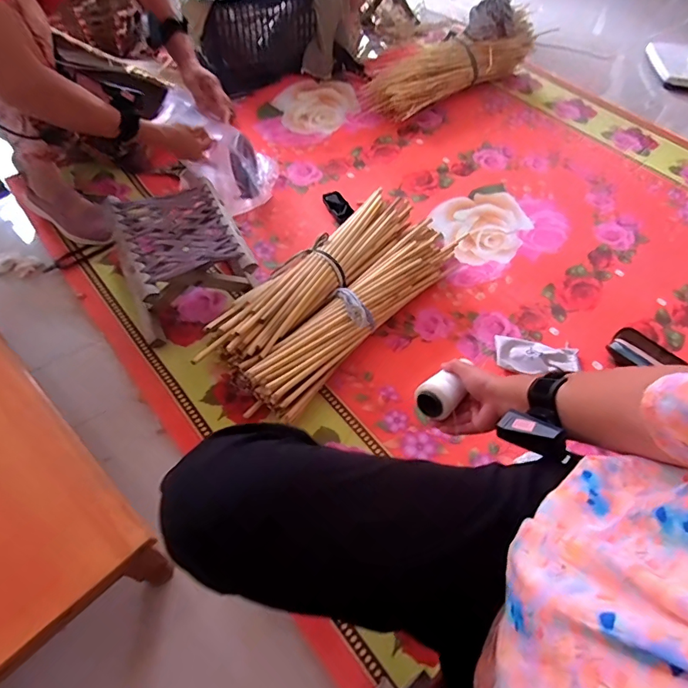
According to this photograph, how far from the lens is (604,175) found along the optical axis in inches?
51.33

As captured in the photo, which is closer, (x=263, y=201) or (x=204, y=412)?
(x=204, y=412)

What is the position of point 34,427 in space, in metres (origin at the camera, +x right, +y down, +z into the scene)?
(-0.397, 0.107, 0.577)

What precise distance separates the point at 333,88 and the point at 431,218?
2.267ft

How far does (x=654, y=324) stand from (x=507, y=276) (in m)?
0.338

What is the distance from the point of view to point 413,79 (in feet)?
4.501

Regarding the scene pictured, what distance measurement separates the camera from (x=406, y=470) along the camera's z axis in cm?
39.8

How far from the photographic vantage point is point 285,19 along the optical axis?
1.343 m

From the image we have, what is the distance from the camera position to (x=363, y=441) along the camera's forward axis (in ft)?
2.707

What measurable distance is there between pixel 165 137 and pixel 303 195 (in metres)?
0.379

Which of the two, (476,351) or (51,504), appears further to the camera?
(476,351)

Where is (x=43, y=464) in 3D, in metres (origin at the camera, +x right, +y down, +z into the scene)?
(-0.365, 0.147, 0.546)

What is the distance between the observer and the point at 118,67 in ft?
3.614

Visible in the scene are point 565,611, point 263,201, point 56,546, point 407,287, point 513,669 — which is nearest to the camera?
point 565,611

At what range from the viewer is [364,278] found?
904mm

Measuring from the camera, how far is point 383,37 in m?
1.769

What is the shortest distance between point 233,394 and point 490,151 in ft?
3.495

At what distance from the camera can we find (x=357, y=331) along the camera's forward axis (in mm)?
882

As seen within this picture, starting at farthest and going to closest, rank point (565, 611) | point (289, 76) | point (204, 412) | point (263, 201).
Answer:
point (289, 76)
point (263, 201)
point (204, 412)
point (565, 611)

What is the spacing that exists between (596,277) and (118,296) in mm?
1120

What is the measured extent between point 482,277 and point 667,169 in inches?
30.53

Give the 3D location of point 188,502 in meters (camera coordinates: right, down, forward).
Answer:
(-0.111, 0.113, 0.321)

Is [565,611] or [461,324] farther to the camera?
[461,324]
